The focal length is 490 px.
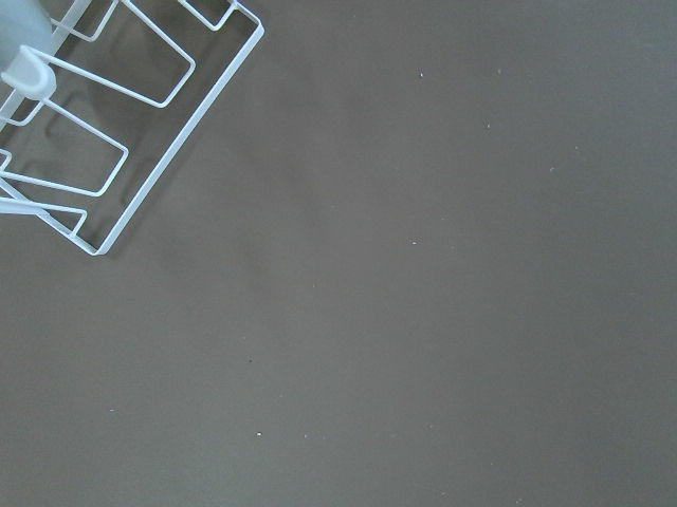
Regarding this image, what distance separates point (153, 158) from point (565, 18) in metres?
0.343

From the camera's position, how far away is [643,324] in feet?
1.288

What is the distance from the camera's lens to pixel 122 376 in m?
0.411

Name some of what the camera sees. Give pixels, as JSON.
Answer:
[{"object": "wire rack", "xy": [107, 115]}]

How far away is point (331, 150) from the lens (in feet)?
1.291

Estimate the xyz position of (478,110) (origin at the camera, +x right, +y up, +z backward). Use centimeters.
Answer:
(11.0, 11.5, -38.8)

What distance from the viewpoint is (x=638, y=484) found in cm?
40.0

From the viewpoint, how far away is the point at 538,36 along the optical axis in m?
0.383

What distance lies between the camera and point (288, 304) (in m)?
0.402

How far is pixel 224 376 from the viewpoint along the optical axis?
0.408 m

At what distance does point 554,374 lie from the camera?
39.8 cm

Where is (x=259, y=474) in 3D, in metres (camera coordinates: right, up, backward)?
(-0.066, -0.183, -0.412)

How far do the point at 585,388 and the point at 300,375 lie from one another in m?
0.231

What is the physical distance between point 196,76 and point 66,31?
0.359 ft

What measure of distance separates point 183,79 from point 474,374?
333 mm
